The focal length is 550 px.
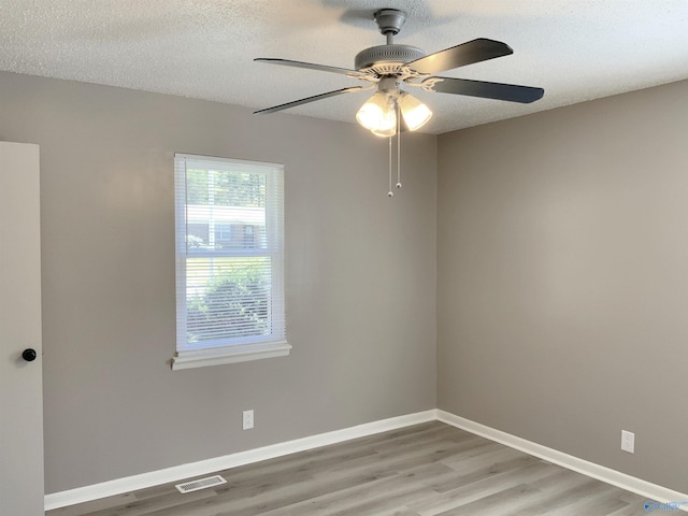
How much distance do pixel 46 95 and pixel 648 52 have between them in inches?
125

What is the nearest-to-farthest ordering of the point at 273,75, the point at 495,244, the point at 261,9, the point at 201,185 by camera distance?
the point at 261,9 → the point at 273,75 → the point at 201,185 → the point at 495,244

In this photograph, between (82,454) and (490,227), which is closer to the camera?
(82,454)

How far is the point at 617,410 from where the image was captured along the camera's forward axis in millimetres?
3494

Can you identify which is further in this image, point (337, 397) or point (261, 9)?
point (337, 397)

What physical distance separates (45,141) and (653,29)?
3.12 meters

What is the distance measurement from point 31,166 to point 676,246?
11.7 ft

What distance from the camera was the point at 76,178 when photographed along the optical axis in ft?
10.5

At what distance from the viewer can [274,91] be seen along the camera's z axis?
338 centimetres

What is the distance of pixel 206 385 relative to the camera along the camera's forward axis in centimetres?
367

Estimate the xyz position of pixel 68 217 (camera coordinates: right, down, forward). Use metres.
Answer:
(-1.58, -0.23, 3.17)

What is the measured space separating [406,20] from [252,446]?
2.92m

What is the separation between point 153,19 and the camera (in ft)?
7.53

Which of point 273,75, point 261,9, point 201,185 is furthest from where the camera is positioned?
point 201,185

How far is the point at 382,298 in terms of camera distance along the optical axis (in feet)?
14.7

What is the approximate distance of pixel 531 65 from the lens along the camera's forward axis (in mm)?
2906

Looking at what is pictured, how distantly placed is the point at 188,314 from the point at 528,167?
260cm

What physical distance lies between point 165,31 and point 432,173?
2.83m

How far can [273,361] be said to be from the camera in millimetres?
3941

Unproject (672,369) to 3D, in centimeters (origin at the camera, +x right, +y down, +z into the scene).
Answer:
(191, 65, 322)

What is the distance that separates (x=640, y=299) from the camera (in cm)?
337

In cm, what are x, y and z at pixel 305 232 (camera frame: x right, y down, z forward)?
(-28, -19, 407)

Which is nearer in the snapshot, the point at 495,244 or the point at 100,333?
the point at 100,333
